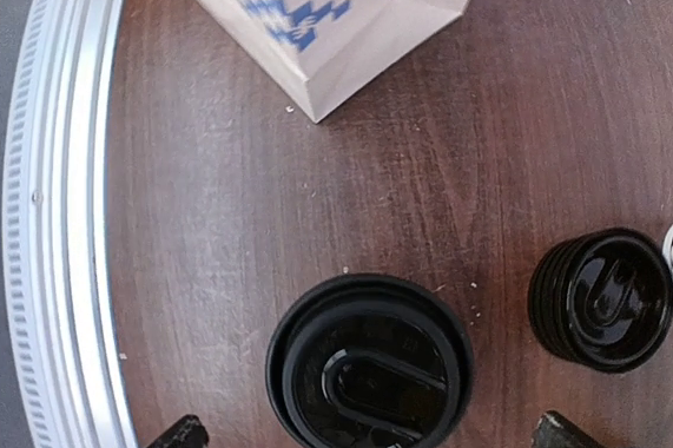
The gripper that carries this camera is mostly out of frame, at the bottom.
Find the distance between the lid at (371, 356) and the camera.
[A] 4 cm
[B] 8 cm
[C] 15 cm
[D] 29 cm
C
Camera frame question: should the TCP go up or down to point at the bag at (324, 17)?
[A] down
[B] up
B
gripper to the bag at (324, 17): go left or go right?
[A] left
[B] right
A
What forward distance along the tool axis separates the fingertips from the bag at (324, 17)?
[A] 4 cm
[B] 7 cm
[C] 2 cm
[D] 12 cm
D
